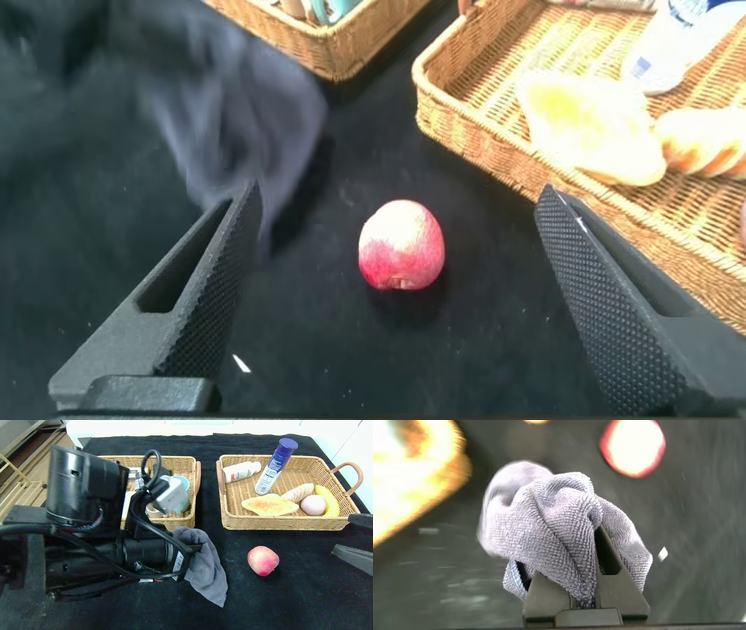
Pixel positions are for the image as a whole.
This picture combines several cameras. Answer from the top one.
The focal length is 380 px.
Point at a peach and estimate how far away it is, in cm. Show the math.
Position in the image: (401, 244)
Endpoints: (401, 199), (401, 288)
Size in the image = 288 − 199 = 89 px
True size ≈ 6.8 cm
Depth = focal length × true size / size in the image = 380 × 6.8 / 89 = 29.0 cm
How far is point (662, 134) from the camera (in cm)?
28.7
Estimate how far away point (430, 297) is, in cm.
31.9
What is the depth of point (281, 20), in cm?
38.6
